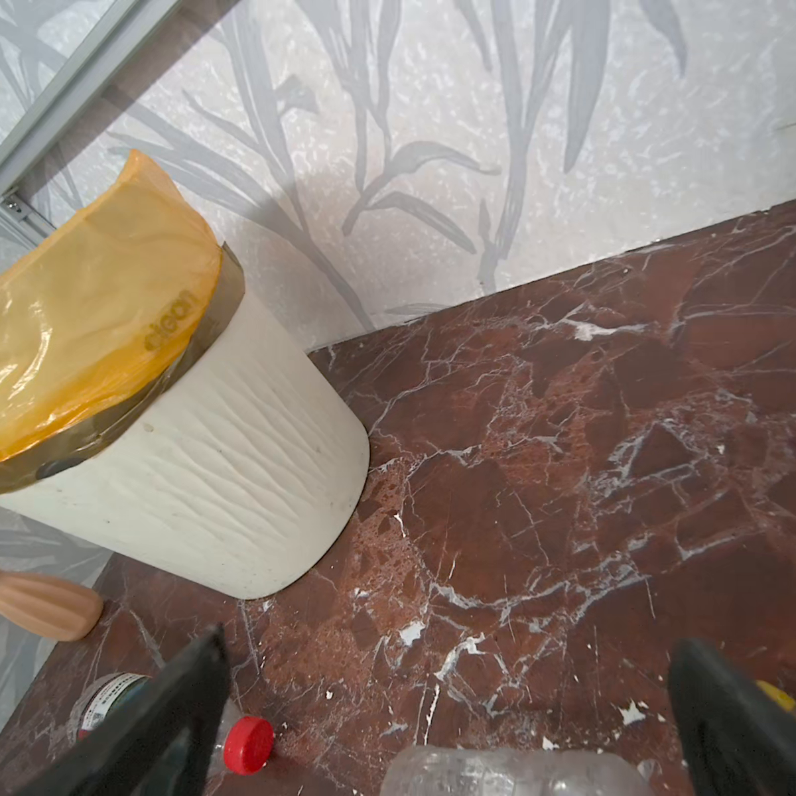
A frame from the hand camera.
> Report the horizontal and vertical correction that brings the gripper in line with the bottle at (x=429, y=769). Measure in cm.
left: 0.4 cm, then down: 16.8 cm
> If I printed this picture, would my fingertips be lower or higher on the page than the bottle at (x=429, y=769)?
higher
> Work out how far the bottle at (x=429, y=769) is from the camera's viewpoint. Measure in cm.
22.5 cm
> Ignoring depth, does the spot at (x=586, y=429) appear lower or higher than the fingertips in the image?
higher
